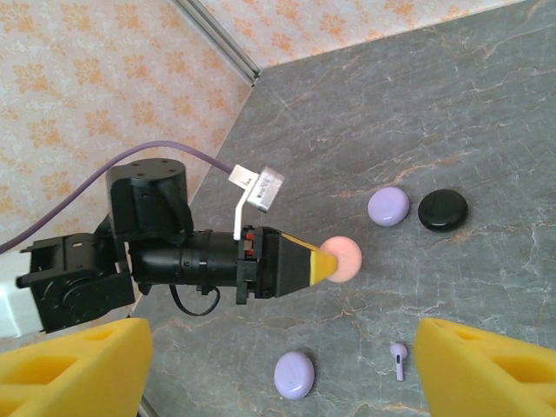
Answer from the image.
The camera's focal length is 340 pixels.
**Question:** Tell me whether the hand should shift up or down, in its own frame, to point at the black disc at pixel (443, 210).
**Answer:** Down

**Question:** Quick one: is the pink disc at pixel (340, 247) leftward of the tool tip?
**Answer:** No

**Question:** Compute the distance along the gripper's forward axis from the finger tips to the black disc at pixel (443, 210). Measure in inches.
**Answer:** 9.8 in

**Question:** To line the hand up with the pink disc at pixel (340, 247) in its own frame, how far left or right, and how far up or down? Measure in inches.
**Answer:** Right: 2.5 in, down: 4.9 in

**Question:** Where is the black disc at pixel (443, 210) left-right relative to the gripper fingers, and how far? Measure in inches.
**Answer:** Right: 6.7 in

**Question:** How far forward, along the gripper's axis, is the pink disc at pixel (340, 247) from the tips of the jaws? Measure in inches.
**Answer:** 9.2 in

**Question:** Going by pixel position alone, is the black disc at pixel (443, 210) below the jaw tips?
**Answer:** No

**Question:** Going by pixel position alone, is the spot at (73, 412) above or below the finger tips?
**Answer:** Below

